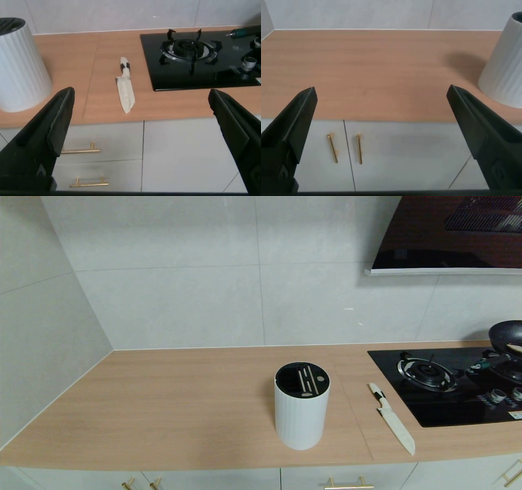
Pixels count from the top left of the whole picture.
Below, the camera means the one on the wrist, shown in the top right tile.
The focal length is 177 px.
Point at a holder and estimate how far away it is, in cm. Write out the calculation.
Position in the image: (517, 60)
Opposite edges: (511, 15), (511, 107)
Size in pixels = 107 − 15 = 92 px
Real size ≈ 23.0 cm
Distance from the camera = focal length × real size / size in pixels = 177 × 23.0 / 92 = 44.2 cm
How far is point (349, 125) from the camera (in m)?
0.480
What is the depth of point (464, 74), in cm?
59.4
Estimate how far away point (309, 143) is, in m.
0.543
